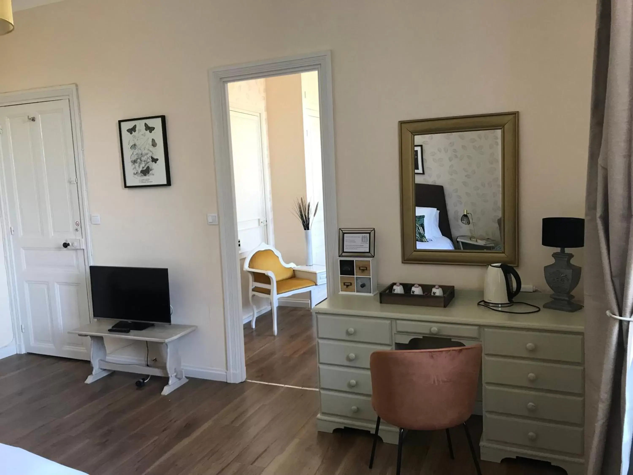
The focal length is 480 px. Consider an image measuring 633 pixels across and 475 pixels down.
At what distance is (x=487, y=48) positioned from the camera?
279 centimetres

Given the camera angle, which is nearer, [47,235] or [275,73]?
[275,73]

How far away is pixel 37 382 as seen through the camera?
3.92 metres

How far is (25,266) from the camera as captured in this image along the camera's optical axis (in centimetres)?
445

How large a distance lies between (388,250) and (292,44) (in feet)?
5.01

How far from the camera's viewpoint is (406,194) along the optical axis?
3.06 m

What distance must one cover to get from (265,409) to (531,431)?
1.67 m

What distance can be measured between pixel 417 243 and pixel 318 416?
4.07 feet

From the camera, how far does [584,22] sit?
8.48ft

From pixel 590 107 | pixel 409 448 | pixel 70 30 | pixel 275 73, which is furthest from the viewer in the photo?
pixel 70 30

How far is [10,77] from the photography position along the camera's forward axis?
13.9 feet

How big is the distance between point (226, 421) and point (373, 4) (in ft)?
9.25

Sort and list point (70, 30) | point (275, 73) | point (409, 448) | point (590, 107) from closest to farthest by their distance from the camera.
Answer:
point (590, 107)
point (409, 448)
point (275, 73)
point (70, 30)

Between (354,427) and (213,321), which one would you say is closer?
(354,427)

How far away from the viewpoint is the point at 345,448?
109 inches

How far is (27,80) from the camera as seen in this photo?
419 centimetres

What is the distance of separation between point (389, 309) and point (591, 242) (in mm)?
1218

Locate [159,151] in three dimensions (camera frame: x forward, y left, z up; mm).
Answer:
(3740, 1224, 673)

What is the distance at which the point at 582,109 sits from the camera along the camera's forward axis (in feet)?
8.64

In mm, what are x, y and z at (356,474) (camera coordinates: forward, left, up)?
(2502, -208, -1235)

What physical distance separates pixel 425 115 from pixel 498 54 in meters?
0.52

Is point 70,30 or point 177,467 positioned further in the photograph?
point 70,30

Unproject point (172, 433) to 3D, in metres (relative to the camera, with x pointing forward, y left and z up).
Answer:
(3.02, 0.90, -1.23)
